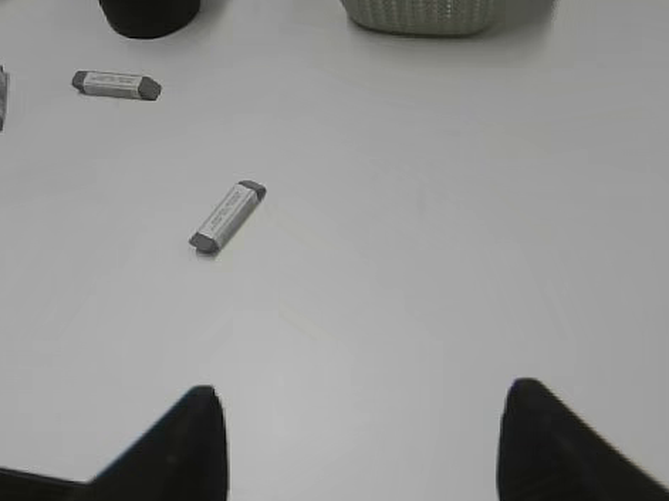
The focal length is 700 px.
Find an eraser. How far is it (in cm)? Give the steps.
Position in the image: (229, 215)
Edge pixels: (199, 254), (255, 182)
Size in pixels = √((255 − 199)² + (254 − 182)²) = 91 px
Real size ≈ 6.2 cm
Depth = focal length × real size / size in pixels = 700 × 6.2 / 91 = 47.7 cm
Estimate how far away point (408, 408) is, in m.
0.38
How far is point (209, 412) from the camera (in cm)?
10.7
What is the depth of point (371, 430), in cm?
37.7
